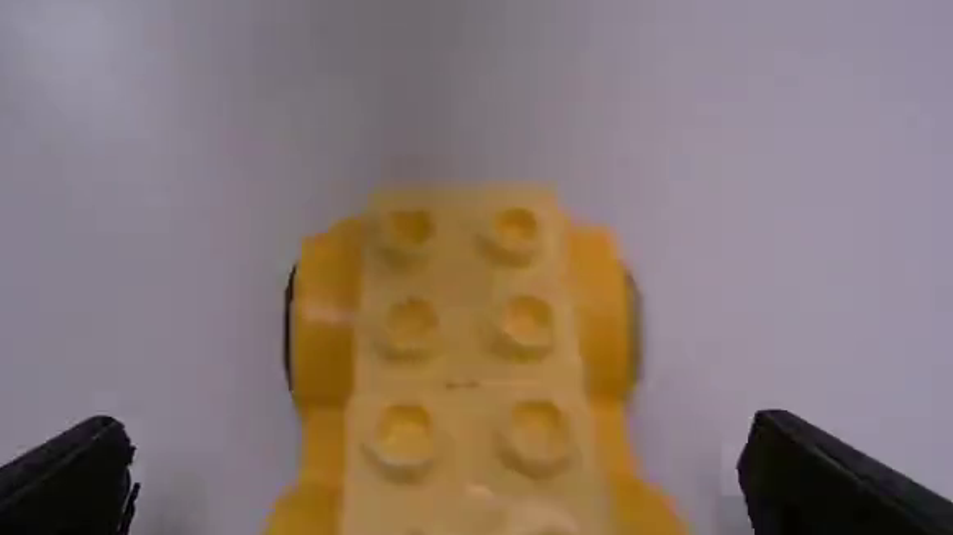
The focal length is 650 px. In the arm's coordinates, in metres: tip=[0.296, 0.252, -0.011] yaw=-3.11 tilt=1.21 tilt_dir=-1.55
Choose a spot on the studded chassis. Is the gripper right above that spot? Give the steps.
Studded chassis: at (466, 356)
Going straight down, the gripper lands at: (439, 450)
Gap right in the picture ≈ 0.004 m
Gap up in the picture ≈ 0.008 m
Picture right, in the arm's axes = (cos(yaw), sin(yaw)) = (cos(-3.11), sin(-3.11)) = (-1.000, -0.032)
Picture up, in the arm's axes = (-sin(yaw), cos(yaw)) = (0.032, -1.000)
Move = gap right · picture right + gap up · picture up = 0.004 · (-1.000, -0.032) + 0.008 · (0.032, -1.000) = (-0.004, -0.008) m
New position = tip + move = (0.296, 0.252) + (-0.004, -0.008) = (0.292, 0.244) m
Length of the move = √((-0.004)² + (-0.008)²) = 0.009 m
Lined up (within 0.02 m)? 0.009 < 0.02, so yes
